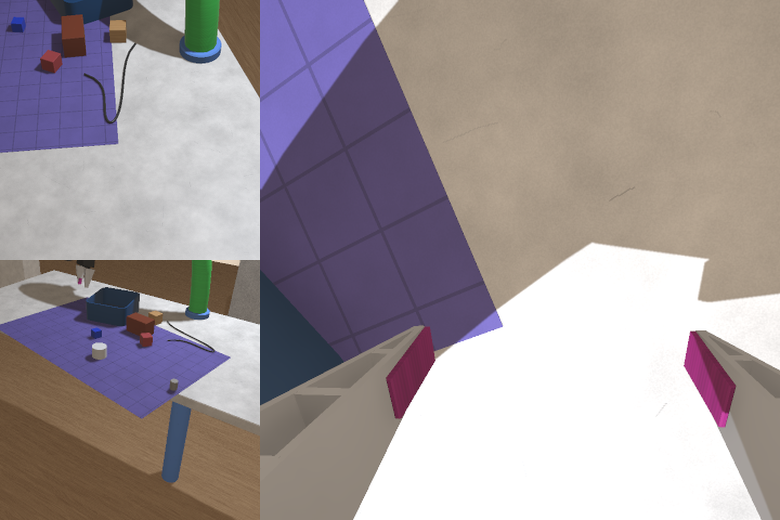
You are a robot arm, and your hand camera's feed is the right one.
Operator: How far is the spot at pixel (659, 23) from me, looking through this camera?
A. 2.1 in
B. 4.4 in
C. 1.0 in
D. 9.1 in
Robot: B
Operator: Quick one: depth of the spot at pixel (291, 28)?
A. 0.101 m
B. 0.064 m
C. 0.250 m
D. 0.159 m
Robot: D
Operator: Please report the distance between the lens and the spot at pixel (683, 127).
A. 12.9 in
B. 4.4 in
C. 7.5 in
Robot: B
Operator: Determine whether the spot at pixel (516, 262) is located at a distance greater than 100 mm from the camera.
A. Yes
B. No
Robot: A
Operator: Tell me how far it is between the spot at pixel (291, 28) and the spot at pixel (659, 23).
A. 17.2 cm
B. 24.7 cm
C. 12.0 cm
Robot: A
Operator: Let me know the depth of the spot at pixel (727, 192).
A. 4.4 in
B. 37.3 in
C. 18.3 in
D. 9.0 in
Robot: A
